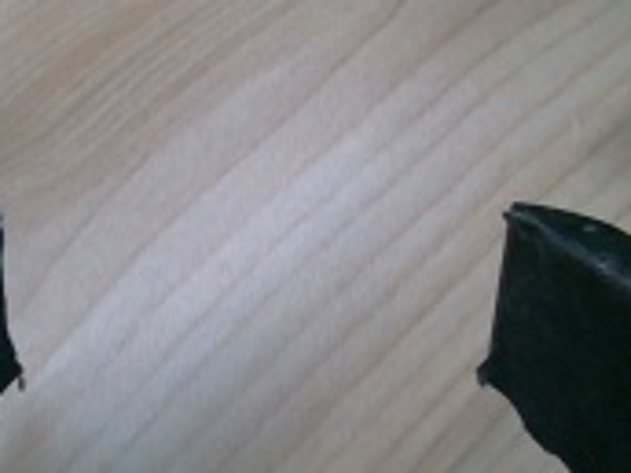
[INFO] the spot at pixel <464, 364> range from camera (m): 0.140
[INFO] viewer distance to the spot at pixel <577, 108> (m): 0.175
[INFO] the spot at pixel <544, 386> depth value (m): 0.094
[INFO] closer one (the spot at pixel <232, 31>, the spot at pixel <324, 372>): spot at pixel <324, 372>
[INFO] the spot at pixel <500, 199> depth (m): 0.159
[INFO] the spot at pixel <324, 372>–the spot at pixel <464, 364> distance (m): 0.024
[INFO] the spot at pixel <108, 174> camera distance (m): 0.142
